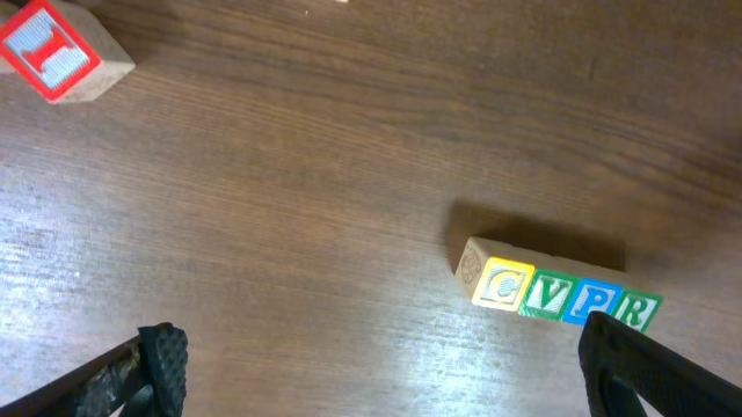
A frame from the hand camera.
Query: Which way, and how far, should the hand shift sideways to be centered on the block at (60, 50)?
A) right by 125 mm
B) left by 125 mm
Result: B) left by 125 mm
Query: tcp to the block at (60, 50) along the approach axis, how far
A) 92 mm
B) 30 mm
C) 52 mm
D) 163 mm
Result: A) 92 mm
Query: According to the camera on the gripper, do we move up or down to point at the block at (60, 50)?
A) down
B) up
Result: B) up
